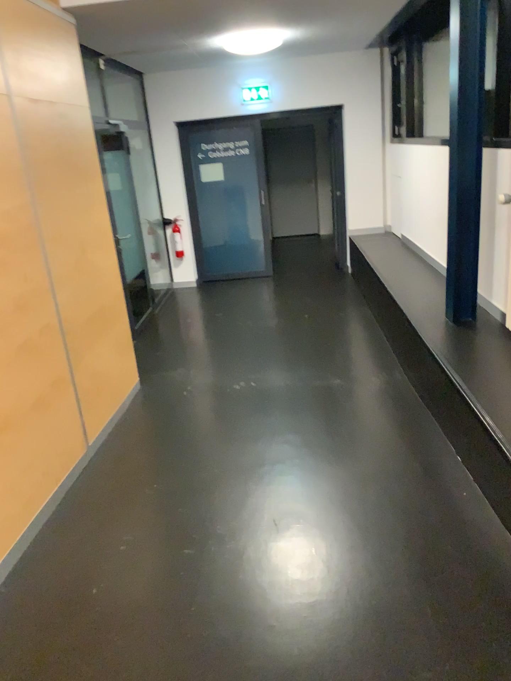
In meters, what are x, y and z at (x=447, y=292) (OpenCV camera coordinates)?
(1.27, -0.27, 3.73)

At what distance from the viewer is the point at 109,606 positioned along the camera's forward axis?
207cm

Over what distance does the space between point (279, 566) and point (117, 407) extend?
204 centimetres

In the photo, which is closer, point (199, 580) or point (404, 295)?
point (199, 580)

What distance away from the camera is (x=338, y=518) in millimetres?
2473

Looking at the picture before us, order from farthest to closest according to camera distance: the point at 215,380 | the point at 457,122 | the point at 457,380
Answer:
the point at 215,380 > the point at 457,122 > the point at 457,380

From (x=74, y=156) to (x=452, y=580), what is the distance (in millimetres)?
2977

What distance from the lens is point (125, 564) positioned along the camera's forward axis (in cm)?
230

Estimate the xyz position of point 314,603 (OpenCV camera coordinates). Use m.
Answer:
(0.21, 0.95, 1.98)

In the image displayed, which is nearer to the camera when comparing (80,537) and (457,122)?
(80,537)

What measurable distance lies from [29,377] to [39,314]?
0.33m

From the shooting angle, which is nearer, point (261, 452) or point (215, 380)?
point (261, 452)

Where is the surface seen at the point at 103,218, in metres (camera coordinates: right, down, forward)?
(-1.05, -0.80, 3.93)

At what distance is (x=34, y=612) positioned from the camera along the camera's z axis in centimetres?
207

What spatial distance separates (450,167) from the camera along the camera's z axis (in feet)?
11.4

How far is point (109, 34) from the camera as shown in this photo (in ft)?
13.6

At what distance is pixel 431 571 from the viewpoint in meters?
2.08

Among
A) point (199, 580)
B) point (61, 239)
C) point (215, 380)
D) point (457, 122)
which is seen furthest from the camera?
point (215, 380)

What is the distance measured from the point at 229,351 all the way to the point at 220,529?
2.61 m

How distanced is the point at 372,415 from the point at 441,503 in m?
1.01

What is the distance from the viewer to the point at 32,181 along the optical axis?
2.77 meters

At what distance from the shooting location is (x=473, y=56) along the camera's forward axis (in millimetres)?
3244

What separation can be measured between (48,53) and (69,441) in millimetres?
2108
